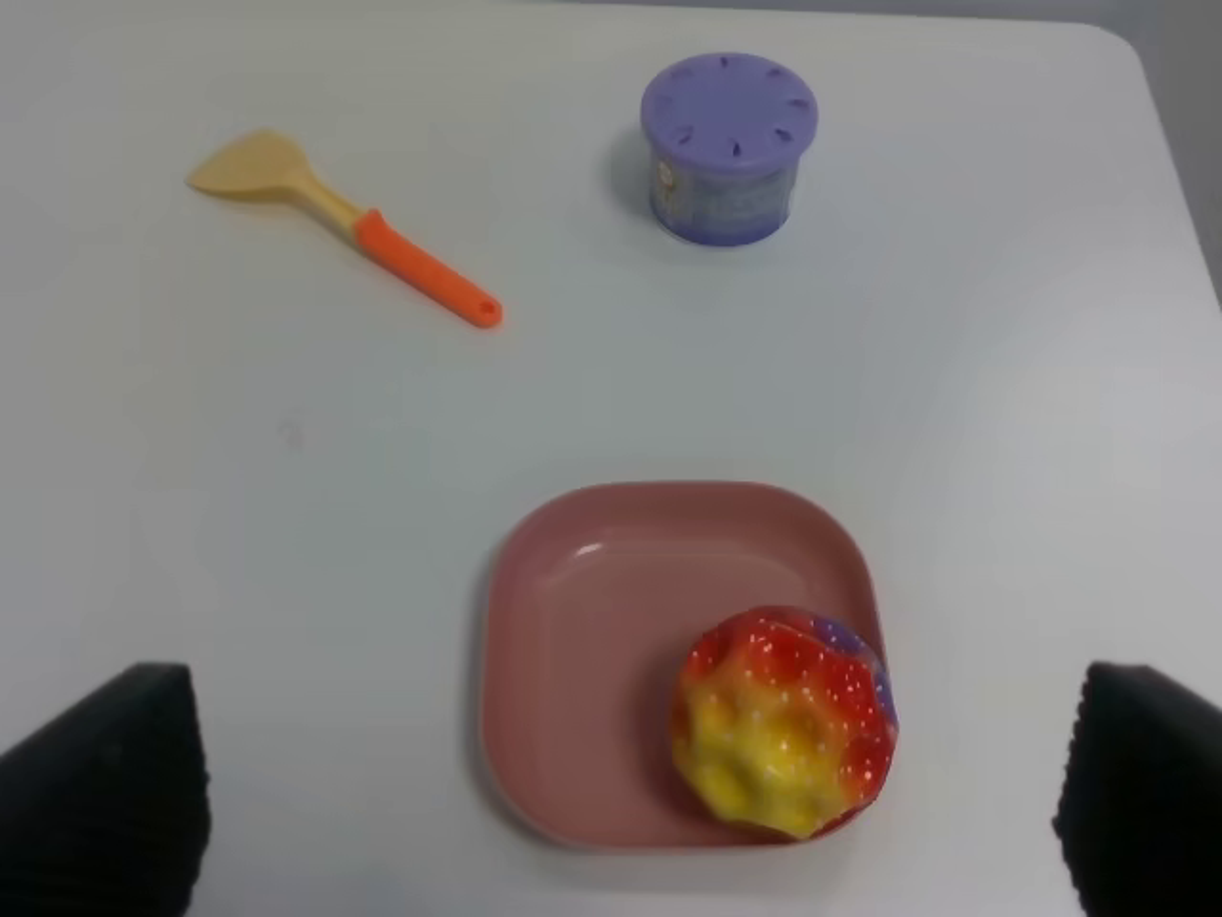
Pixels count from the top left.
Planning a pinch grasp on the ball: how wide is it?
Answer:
6.3 centimetres.
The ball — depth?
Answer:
32.2 centimetres.
